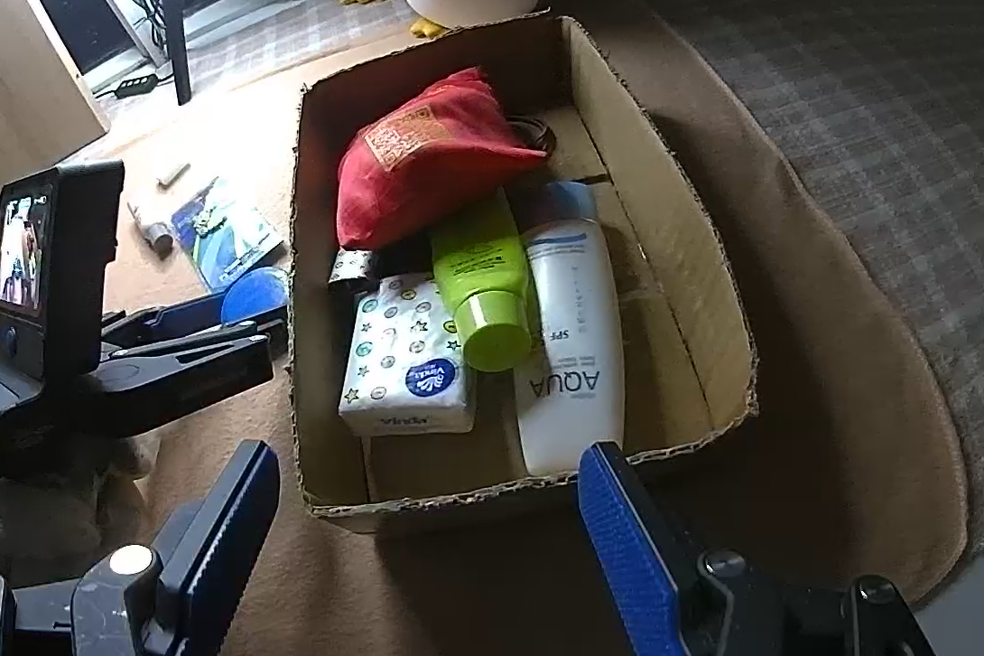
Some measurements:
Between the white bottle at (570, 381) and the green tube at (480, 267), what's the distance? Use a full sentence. Between the white bottle at (570, 381) and the green tube at (480, 267), the distance is 6.4cm.
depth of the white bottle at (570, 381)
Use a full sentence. The white bottle at (570, 381) lies at roughly 21.0cm from the camera.
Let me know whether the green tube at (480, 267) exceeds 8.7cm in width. No
